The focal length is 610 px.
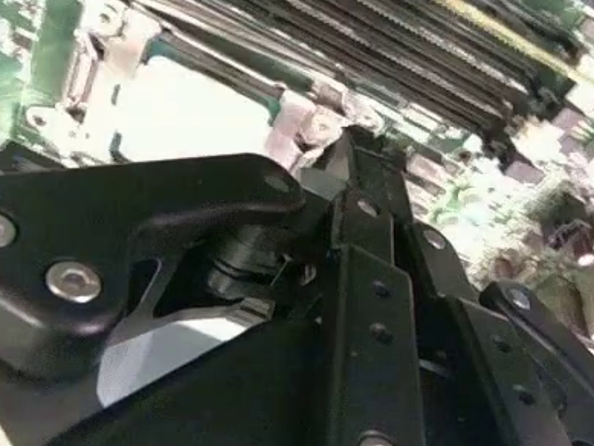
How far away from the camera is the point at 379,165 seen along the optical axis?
15.0 cm

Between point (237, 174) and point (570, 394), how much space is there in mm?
68

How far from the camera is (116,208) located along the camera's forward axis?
0.084 m

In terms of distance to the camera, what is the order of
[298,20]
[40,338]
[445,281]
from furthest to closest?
[298,20]
[445,281]
[40,338]

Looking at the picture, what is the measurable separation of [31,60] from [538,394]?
17.4 cm

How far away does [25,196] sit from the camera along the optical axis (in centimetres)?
7.8

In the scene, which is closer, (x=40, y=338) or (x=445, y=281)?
(x=40, y=338)

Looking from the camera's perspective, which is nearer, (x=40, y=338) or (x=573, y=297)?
(x=40, y=338)

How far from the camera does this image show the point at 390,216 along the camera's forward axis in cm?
13.0

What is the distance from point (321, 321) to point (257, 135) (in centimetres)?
11.0

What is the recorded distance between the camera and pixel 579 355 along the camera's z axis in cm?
10.7

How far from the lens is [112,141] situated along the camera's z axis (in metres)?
0.198

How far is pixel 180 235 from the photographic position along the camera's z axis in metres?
0.092

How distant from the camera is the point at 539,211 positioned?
0.198 meters

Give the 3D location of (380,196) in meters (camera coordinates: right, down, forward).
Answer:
(0.019, -0.006, 0.137)

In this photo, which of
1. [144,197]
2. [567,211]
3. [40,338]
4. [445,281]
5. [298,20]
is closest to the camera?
[40,338]

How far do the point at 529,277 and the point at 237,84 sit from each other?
12.4 cm

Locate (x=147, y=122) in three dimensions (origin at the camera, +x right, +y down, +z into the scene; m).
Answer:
(-0.047, -0.031, 0.190)

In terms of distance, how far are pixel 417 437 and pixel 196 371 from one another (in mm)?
26

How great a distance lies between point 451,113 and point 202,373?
0.420ft

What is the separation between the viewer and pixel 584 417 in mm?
97

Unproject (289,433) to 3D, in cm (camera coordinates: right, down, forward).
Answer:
(-0.1, 2.4, 7.0)
